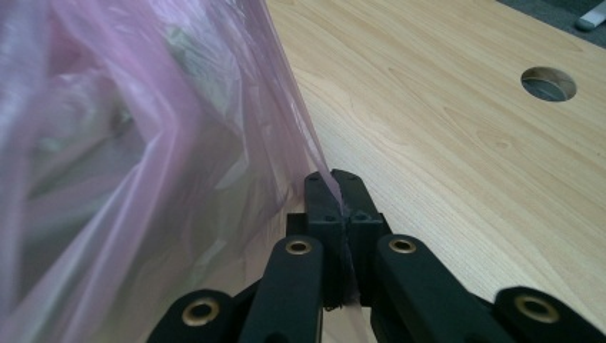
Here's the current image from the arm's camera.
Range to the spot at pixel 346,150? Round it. 11 inches
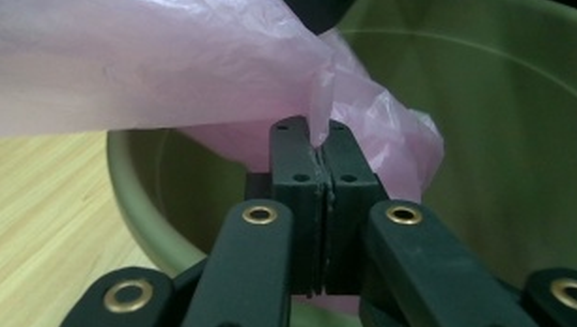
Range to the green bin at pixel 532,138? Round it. 9 inches
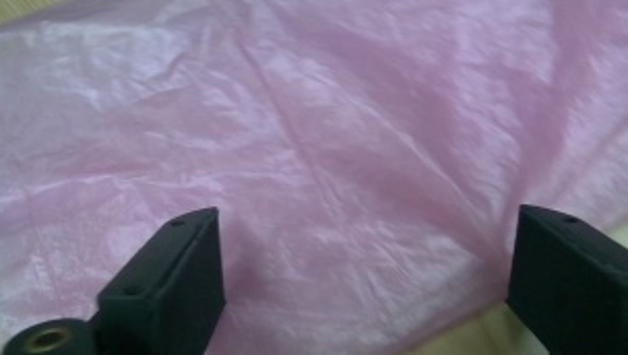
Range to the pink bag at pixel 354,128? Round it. 6 inches
